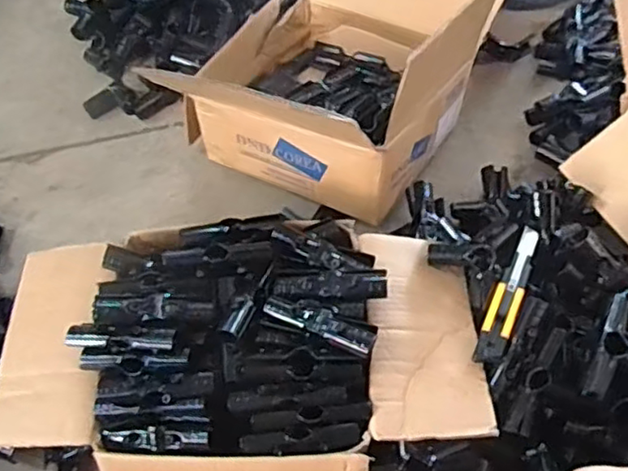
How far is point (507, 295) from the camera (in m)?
0.763
